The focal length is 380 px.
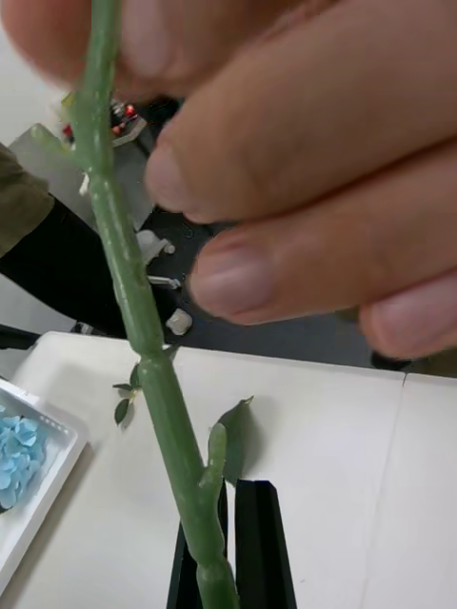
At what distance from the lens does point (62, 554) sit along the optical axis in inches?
20.70

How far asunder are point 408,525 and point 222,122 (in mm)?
390

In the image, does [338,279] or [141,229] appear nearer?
[338,279]

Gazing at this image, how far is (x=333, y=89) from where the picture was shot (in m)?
0.053

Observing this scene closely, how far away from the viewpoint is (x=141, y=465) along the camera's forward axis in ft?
1.771

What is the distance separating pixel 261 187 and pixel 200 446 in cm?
49.0

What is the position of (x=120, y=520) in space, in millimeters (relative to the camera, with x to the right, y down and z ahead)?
(-141, 292, 506)

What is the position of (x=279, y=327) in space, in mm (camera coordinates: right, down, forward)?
(237, 94, 1602)

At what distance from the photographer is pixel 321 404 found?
442 millimetres

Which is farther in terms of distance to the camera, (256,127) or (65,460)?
(65,460)

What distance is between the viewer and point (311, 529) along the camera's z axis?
0.371 m

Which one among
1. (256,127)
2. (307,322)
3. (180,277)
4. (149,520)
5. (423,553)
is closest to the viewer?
(256,127)

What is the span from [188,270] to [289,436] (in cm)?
176.1

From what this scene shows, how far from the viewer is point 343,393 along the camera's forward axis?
435 millimetres

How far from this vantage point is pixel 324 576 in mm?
343

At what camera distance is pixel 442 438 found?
1.161 ft

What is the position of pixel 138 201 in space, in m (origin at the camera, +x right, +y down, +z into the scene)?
(-0.617, -0.759, 2.709)

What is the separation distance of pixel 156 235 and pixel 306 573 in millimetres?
2435

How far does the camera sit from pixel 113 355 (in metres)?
0.742

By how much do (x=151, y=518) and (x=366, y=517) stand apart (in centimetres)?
27.2

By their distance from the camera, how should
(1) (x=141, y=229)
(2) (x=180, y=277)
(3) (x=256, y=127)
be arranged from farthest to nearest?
(1) (x=141, y=229) → (2) (x=180, y=277) → (3) (x=256, y=127)

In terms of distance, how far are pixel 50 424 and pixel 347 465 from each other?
0.530m

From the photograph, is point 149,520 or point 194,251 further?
point 194,251
